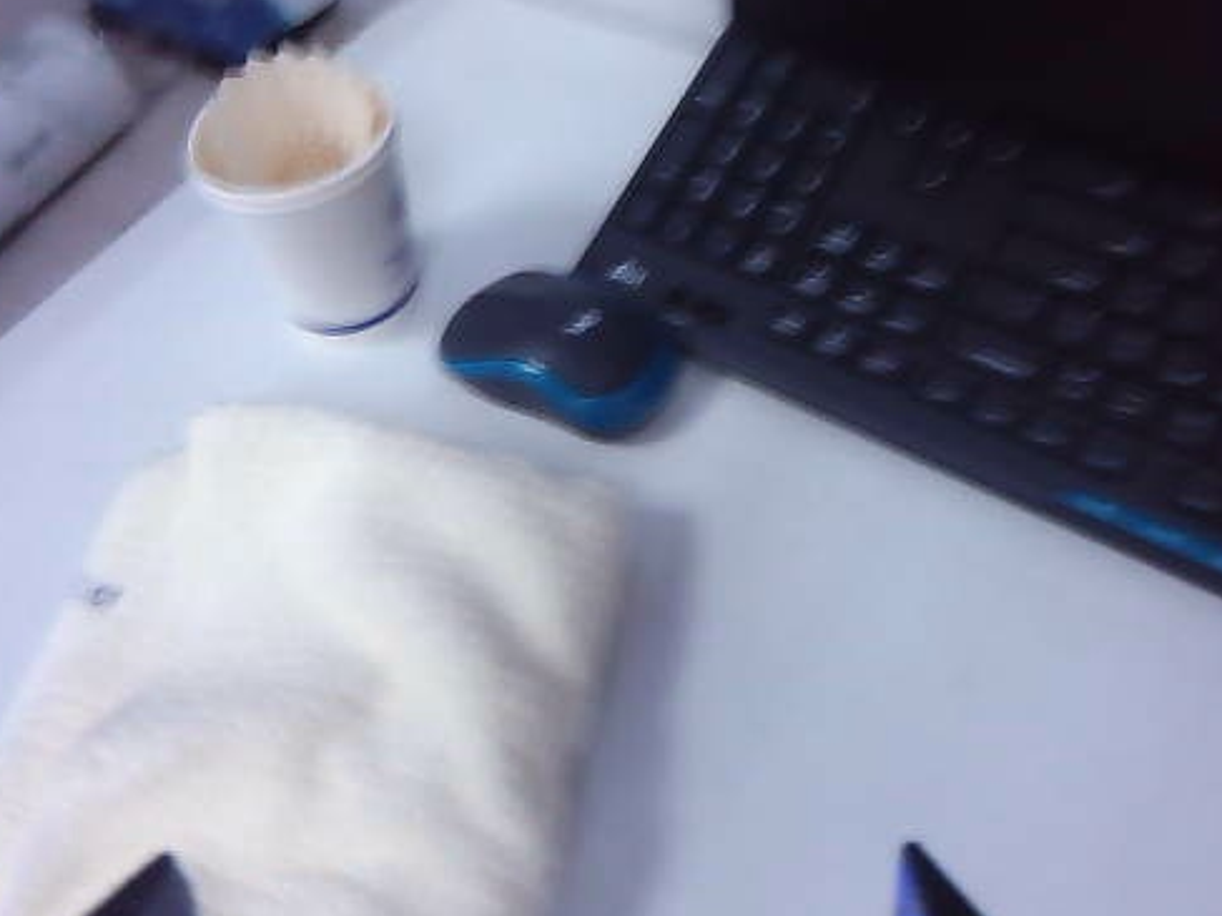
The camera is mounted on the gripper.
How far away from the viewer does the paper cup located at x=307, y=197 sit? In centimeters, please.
39.3 cm

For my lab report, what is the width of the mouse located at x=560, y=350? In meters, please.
0.055 m

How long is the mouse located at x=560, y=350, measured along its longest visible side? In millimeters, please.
86 mm

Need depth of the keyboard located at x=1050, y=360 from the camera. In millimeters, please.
397 mm

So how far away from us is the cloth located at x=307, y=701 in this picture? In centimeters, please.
32.8 cm

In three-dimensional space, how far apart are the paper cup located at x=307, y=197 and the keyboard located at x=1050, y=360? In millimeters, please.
263 mm

